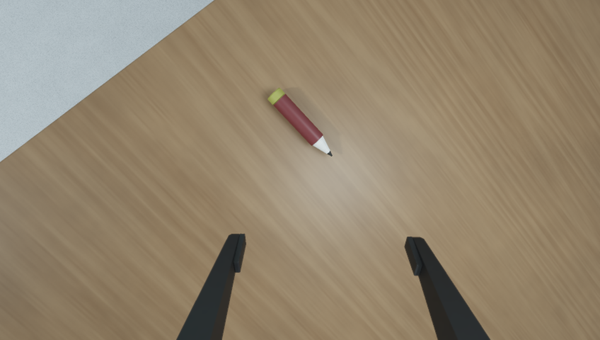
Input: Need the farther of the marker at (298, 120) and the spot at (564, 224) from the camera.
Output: I'd go with the spot at (564, 224).
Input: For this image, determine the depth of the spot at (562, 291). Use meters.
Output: 0.425 m.
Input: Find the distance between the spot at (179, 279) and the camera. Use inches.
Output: That's 12.4 in.
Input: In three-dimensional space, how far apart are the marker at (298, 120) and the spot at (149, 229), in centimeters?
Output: Around 17.9 cm, point to point.
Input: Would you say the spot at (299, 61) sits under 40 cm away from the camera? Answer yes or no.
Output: Yes
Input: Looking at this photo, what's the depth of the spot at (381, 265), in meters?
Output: Estimated at 0.364 m.
